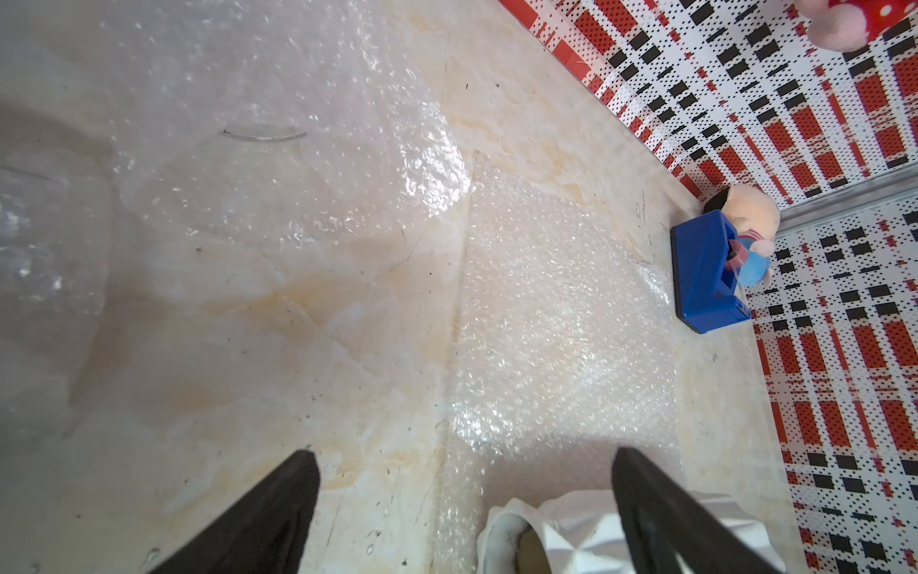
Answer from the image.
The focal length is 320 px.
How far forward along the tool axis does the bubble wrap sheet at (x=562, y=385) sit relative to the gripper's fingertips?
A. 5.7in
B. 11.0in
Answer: A. 5.7in
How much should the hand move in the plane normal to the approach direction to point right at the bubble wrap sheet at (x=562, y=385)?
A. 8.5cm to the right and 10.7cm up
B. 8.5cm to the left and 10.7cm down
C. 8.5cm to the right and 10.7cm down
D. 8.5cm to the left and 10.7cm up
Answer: C. 8.5cm to the right and 10.7cm down
